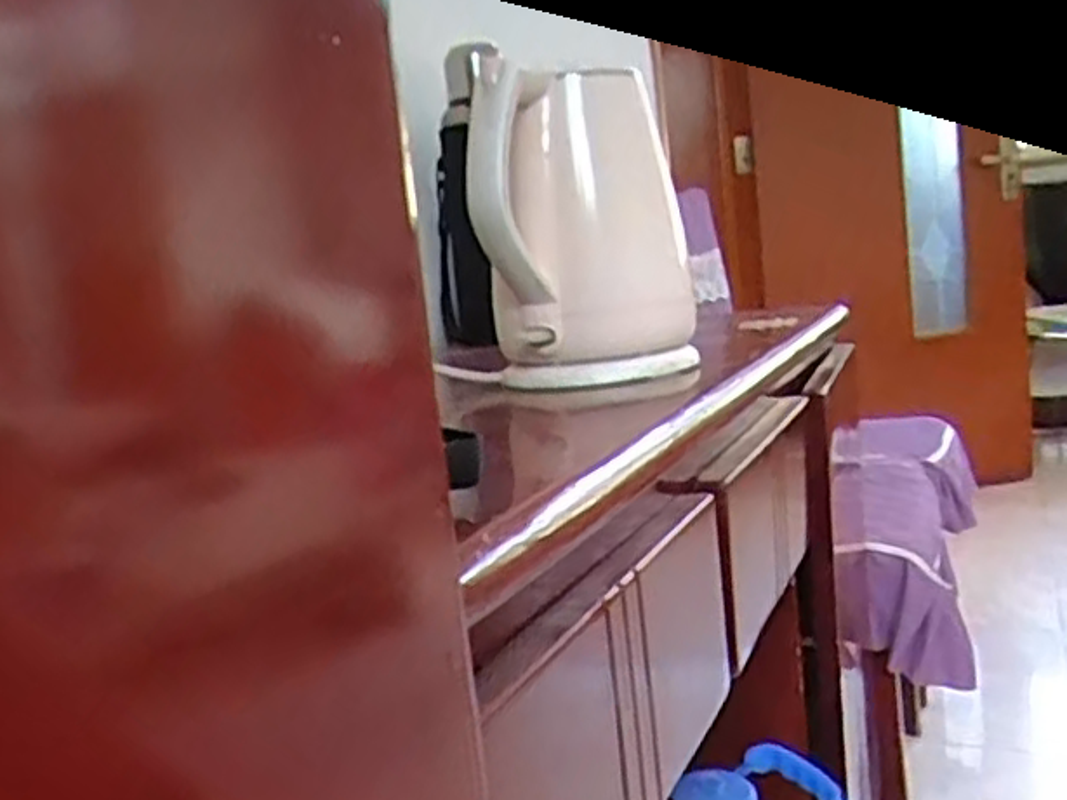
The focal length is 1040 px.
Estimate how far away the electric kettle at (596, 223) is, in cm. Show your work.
Edge pixels: (505, 58), (561, 390)
Real span ≈ 24.3 cm
Span in the image = √((561 − 505)² + (390 − 58)²) = 337 px
Distance from the camera = focal length × real span / span in the image = 1040 × 24.3 / 337 = 75.0 cm
